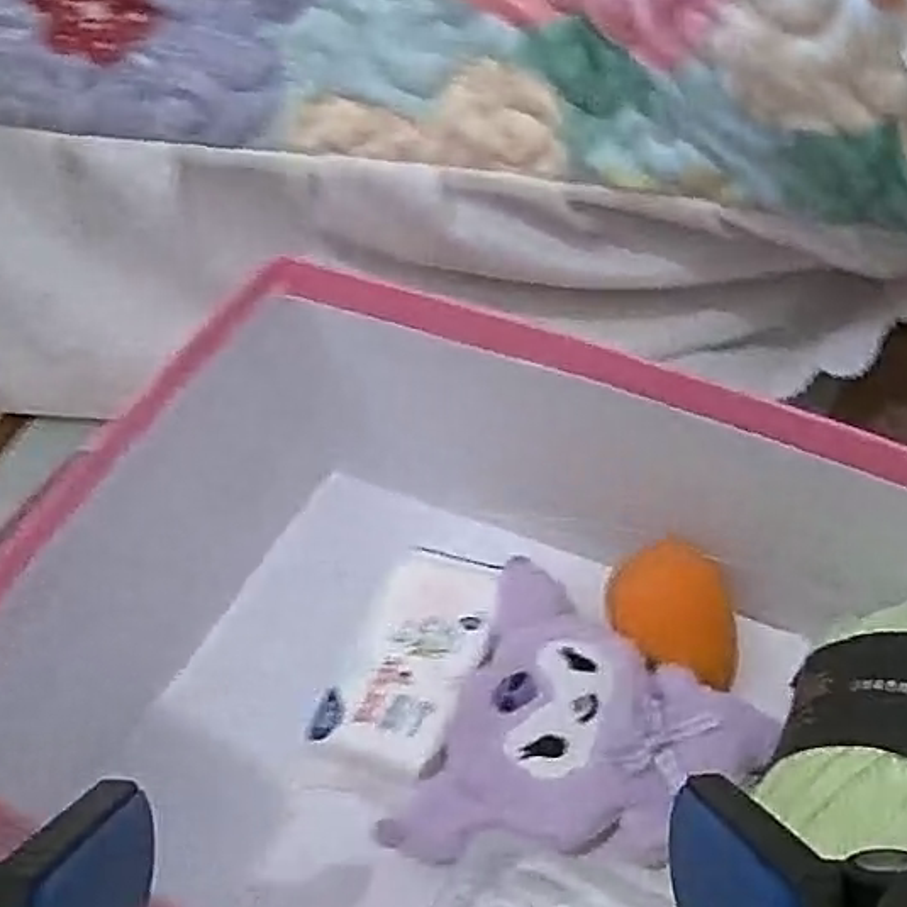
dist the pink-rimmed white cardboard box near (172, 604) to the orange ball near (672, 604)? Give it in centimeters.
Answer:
Straight line: 16 cm.
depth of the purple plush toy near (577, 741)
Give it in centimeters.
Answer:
Around 36 cm.
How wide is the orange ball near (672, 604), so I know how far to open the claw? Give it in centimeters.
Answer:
4 cm, roughly.
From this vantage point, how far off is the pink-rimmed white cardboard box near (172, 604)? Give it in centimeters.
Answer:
Depth: 42 cm.
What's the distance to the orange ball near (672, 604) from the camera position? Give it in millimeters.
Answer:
That's 390 mm.
